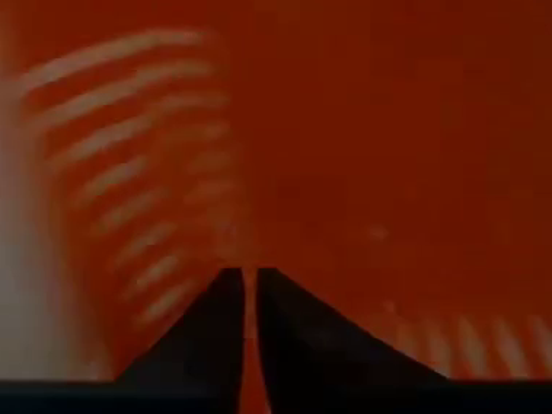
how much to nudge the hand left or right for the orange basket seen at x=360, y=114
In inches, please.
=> 1.5 in right
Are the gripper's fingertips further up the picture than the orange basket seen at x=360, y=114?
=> No
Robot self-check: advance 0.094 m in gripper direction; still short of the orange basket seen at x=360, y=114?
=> No
